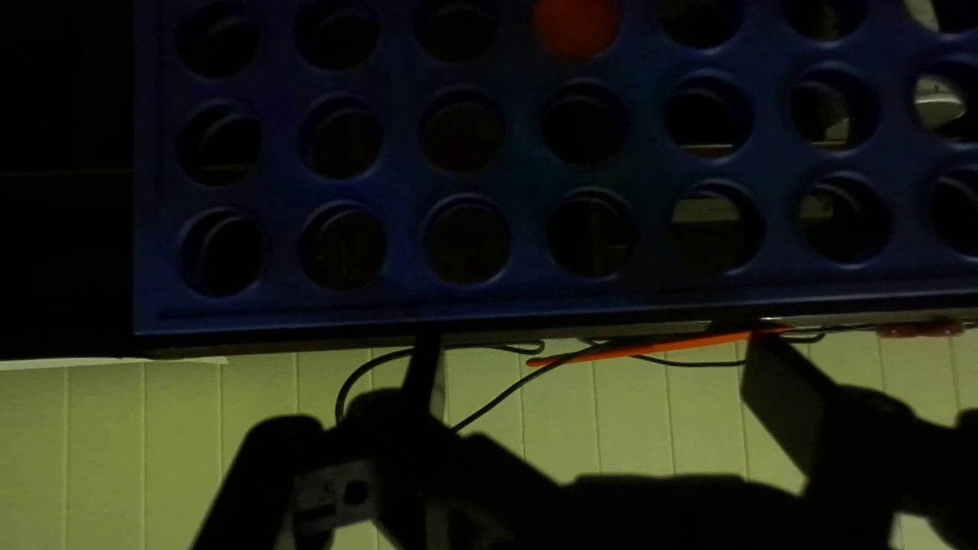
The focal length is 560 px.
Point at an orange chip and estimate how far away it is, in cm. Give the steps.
Position in the image: (575, 26)
Edges: (535, 30), (616, 30)
Size in the image = 616 − 535 = 81 px
True size ≈ 2.4 cm
Distance from the camera = focal length × true size / size in the image = 560 × 2.4 / 81 = 16.6 cm
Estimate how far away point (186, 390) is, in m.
0.613
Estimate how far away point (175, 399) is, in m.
0.612
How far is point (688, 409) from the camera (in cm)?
62.2
